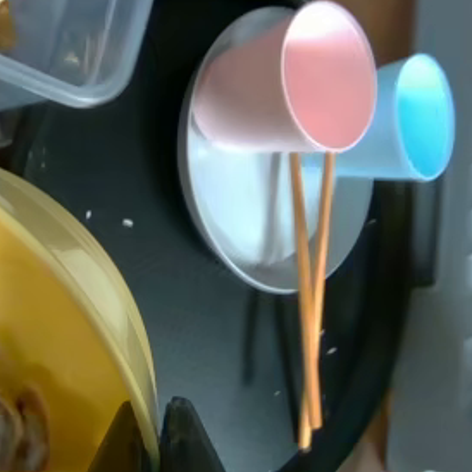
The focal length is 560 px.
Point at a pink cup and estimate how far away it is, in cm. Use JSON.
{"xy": [285, 97], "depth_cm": 26.8}
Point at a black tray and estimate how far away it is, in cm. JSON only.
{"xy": [97, 152], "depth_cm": 30.5}
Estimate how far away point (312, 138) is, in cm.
27.8
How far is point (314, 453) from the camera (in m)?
0.415
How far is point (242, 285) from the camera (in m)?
0.375
